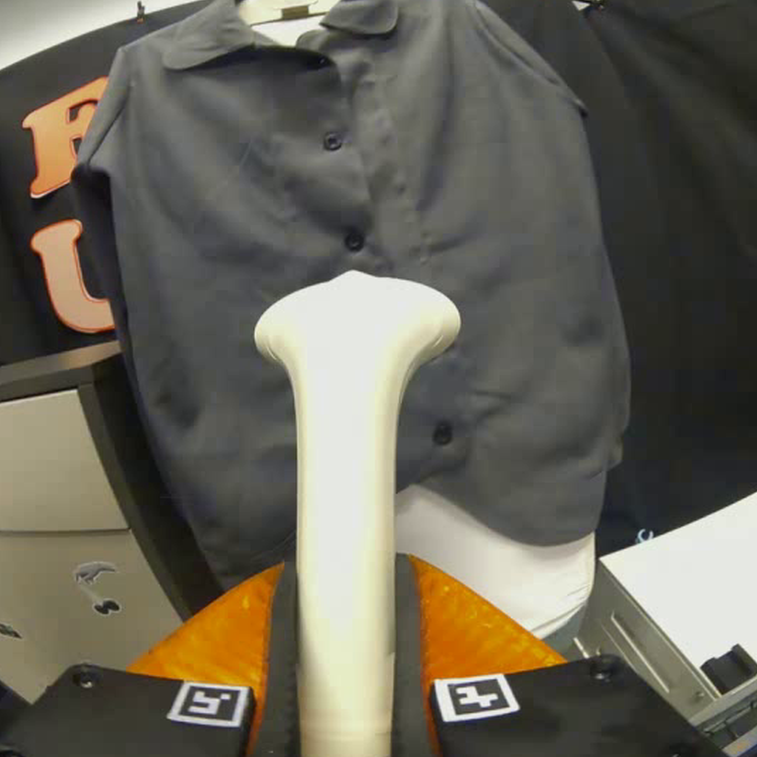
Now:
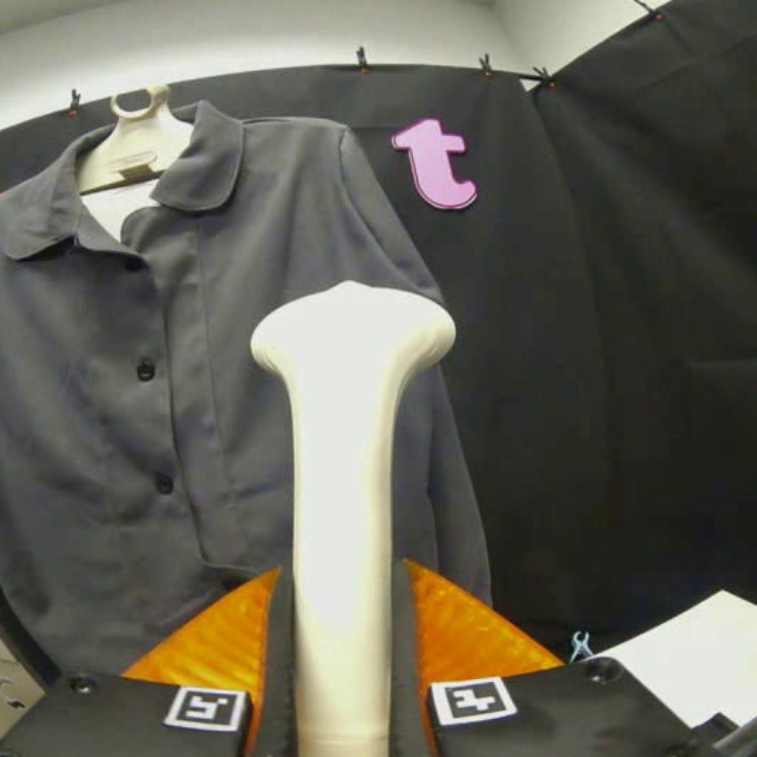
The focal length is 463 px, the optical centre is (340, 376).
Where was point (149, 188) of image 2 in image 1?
[314, 20]
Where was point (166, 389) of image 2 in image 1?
[357, 155]
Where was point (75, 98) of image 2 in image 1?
[141, 9]
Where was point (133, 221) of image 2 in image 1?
[309, 37]
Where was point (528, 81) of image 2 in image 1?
[579, 2]
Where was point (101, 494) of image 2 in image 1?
[280, 259]
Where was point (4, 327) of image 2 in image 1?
[167, 122]
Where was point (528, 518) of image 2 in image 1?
hidden
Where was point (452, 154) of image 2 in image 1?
hidden
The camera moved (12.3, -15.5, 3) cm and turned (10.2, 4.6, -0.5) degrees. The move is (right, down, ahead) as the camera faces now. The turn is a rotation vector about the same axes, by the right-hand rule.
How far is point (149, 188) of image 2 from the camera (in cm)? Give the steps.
In image 1: (314, 20)
Lens distortion: too large to triangulate
Estimated depth ≈ 37.4 cm
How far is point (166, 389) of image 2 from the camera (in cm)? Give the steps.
In image 1: (357, 155)
Lens distortion: too large to triangulate
Estimated depth ≈ 34.8 cm
